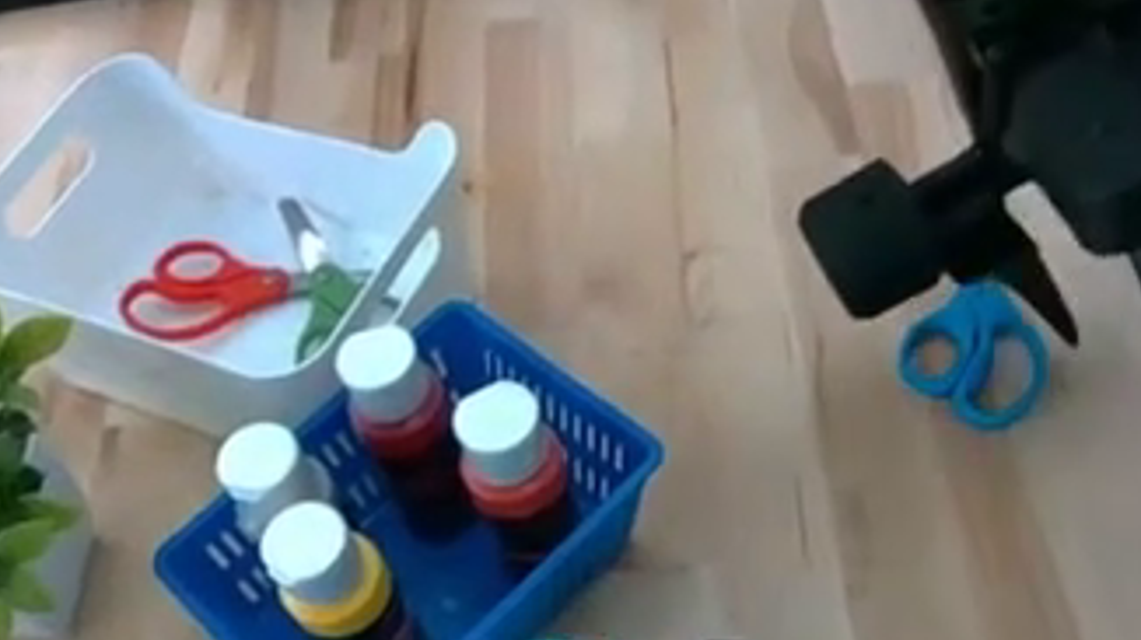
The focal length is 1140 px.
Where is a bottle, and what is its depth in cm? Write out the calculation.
Position in the image: (341, 599)
Edges: (308, 631), (385, 564)
Size in pixels = √((385 - 308)² + (631 - 564)²) = 102 px
Physical size ≈ 3.2 cm
Depth = focal length · physical size / size in pixels = 1140 · 3.2 / 102 = 35.8 cm
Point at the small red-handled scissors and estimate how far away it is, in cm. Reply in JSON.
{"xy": [208, 288], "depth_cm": 51.2}
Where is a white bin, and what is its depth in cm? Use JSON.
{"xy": [183, 169], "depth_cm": 54.6}
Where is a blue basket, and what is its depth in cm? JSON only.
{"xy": [470, 351], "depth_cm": 44.3}
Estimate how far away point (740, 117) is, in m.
0.549
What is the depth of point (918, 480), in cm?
43.3
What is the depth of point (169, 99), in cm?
52.3
